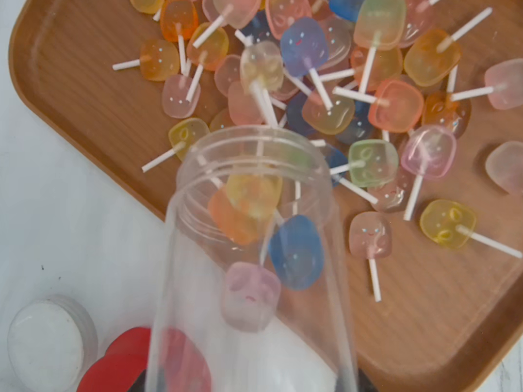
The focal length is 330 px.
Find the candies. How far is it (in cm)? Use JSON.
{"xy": [336, 60], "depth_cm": 16.2}
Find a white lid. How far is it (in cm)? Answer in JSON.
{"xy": [49, 345], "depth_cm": 20.0}
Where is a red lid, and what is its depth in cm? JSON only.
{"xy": [114, 387], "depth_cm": 17.1}
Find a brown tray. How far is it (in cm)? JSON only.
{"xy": [510, 294], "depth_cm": 15.5}
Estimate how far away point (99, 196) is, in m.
0.20
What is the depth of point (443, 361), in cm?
16.2
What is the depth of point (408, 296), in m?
0.17
